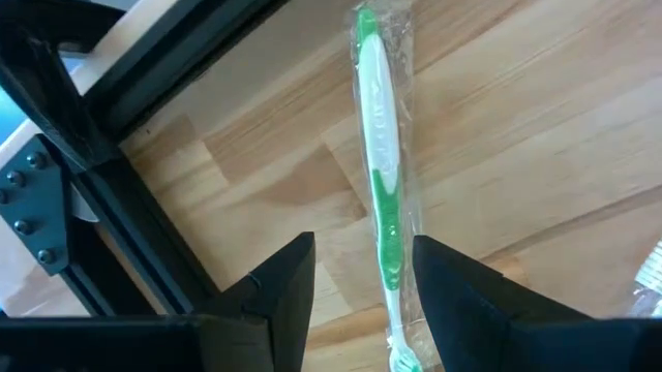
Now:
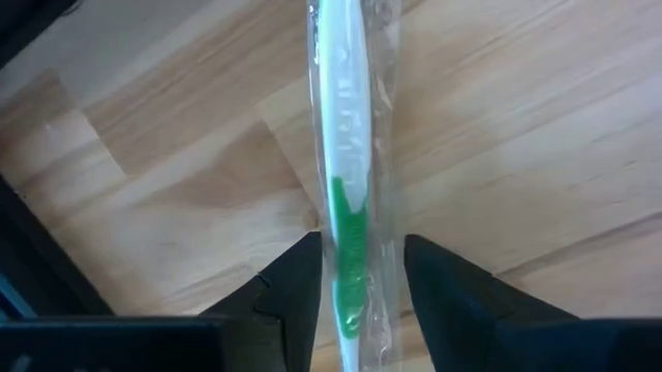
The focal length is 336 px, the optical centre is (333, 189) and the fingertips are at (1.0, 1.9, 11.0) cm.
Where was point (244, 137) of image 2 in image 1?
[312, 156]
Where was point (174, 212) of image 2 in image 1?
[261, 208]
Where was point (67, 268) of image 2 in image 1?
[186, 248]
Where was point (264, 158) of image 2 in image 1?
[326, 169]
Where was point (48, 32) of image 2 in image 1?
[183, 92]
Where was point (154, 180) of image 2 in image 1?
[249, 186]
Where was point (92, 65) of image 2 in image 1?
[211, 111]
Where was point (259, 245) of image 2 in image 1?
[322, 231]
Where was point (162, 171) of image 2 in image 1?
[255, 179]
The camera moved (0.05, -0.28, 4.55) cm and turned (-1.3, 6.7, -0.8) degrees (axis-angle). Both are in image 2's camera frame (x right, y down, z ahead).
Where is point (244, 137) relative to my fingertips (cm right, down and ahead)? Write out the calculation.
Match in image 1: (312, 156)
Lens distortion: small
Corrected for the turn = (312, 156) rotated by (1.3, -6.7, 0.8) degrees = (273, 147)
Parallax in x = 273 − 244 = 29 px
Pixels from centre = 273 − 333 = -60 px
Depth = (focal length × move right − pixels from centre × move ahead) ÷ parallax = (336 × 0.05 − (-60) × 4.55) ÷ 29 = (16.8 − (-273)) ÷ 29 = 289.8 ÷ 29 = 10.0 cm
Right of the camera = (x − centre x) × depth ÷ focal length = (244 − 333) × 10.0 ÷ 336 = -2.6 cm
Down from the camera = (y − centre y) × depth ÷ focal length = (137 − 189) × 10.0 ÷ 336 = -1.5 cm
Offset = (right, down, depth) − fingertips = (-2.6, -1.5, 10.0) − (1.0, 1.9, 11.0) = (-3.6, -3.4, -1.0) cm
Is that point where the fingertips would close? no
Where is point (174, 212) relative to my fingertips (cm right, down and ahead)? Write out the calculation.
Match in image 1: (261, 208)
Lens distortion: small
Corrected for the turn = (261, 208) rotated by (1.3, -6.7, 0.8) degrees = (219, 200)
Parallax in x = 219 − 174 = 45 px
Pixels from centre = 219 − 333 = -114 px
Depth = (focal length × move right − pixels from centre × move ahead) ÷ parallax = (336 × 0.05 − (-114) × 4.55) ÷ 45 = (16.8 − (-518.7)) ÷ 45 = 535.5 ÷ 45 = 11.9 cm
Right of the camera = (x − centre x) × depth ÷ focal length = (174 − 333) × 11.9 ÷ 336 = -5.6 cm
Down from the camera = (y − centre y) × depth ÷ focal length = (212 − 189) × 11.9 ÷ 336 = 0.8 cm
Offset = (right, down, depth) − fingertips = (-5.6, 0.8, 11.9) − (1.0, 1.9, 11.0) = (-6.6, -1.1, 0.9) cm
Is that point where the fingertips would close? no
